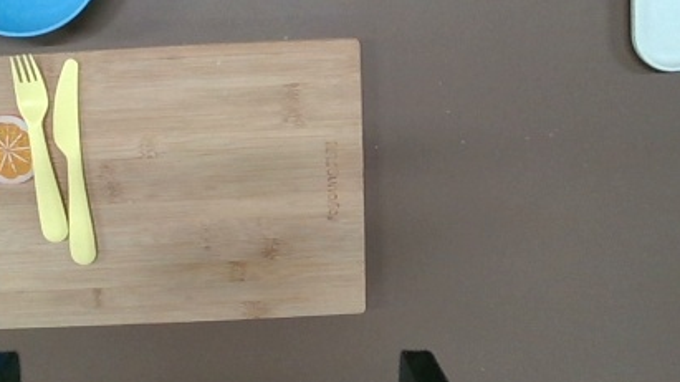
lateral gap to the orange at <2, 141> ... left: 19.7 centimeters
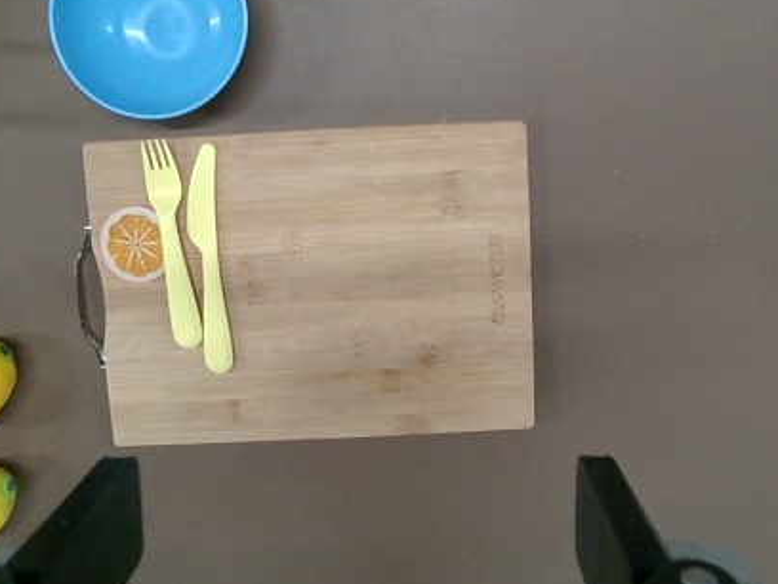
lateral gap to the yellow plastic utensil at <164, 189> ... left: 16.8 centimeters
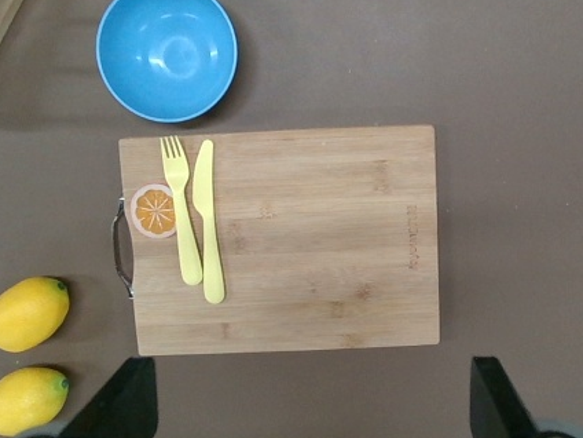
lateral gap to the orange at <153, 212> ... left: 19.4 centimeters
